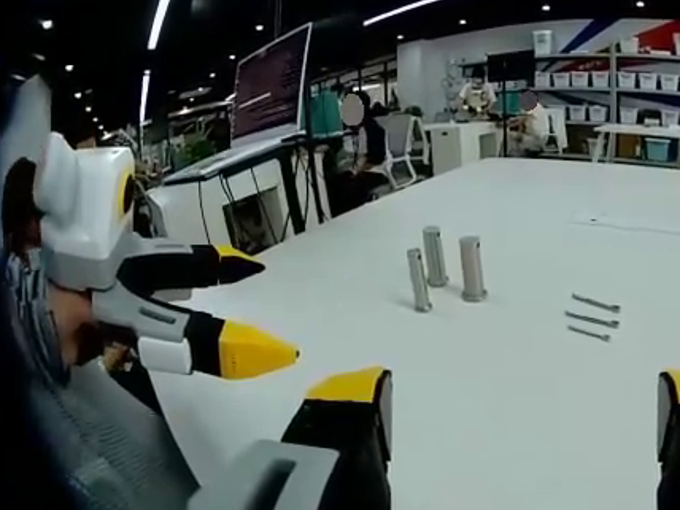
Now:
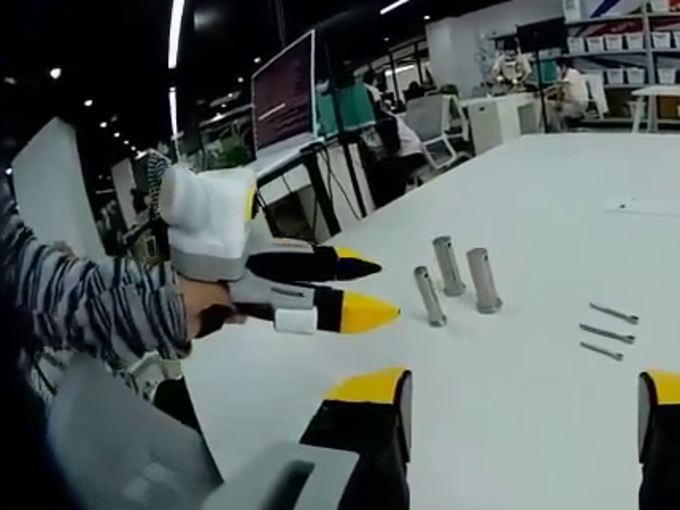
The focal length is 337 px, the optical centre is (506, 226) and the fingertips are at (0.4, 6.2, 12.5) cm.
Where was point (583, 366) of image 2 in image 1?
[571, 348]
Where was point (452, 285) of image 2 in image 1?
[436, 276]
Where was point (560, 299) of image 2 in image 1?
[543, 291]
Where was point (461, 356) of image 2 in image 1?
[447, 341]
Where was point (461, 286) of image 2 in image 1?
[444, 278]
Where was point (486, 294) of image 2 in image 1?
[474, 282]
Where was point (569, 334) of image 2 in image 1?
[556, 319]
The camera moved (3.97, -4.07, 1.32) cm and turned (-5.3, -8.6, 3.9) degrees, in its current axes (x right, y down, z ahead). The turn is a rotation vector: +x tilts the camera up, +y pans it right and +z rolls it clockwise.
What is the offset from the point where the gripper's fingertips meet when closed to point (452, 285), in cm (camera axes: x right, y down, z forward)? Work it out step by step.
Same point in image 1: (436, 276)
Lens distortion: small
Without the rotation = (436, 276) rotated by (5.3, 8.6, -3.9) degrees = (490, 247)
Parallax in x = 490 - 452 = 38 px
Pixels from centre = 490 - 506 = -16 px
Depth = (focal length * move right - pixels from centre * move ahead) / parallax = (337 * 3.97 - (-16) * 1.32) / 38 = (1337.89 - (-21.12)) / 38 = 1359.01 / 38 = 35.8 cm
Right of the camera: about -5.9 cm
Down from the camera: about 6.3 cm
From the fingertips = (right, down, depth) - fingertips = (-5.9, 6.3, 35.8) - (0.4, 6.2, 12.5) = (-6.3, 0.1, 23.3) cm
Is that point where the fingertips would close? no
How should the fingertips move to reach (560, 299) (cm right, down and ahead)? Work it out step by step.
Same point in image 1: (543, 291)
Lens distortion: small
Without the rotation = (543, 291) rotated by (5.3, 8.6, -3.9) degrees = (598, 256)
Parallax in y = 256 - 299 = -43 px
Pixels from centre = 256 - 226 = 30 px
Depth = (focal length * move down - pixels from centre * move ahead) / parallax = (337 * (-4.07) - 30 * 1.32) / (-43) = (-1371.59 - 39.6) / (-43) = -1411.19 / (-43) = 32.8 cm
Right of the camera: about 5.3 cm
Down from the camera: about 7.3 cm
From the fingertips = (right, down, depth) - fingertips = (5.3, 7.3, 32.8) - (0.4, 6.2, 12.5) = (4.9, 1.1, 20.3) cm
Is that point where the fingertips would close? no
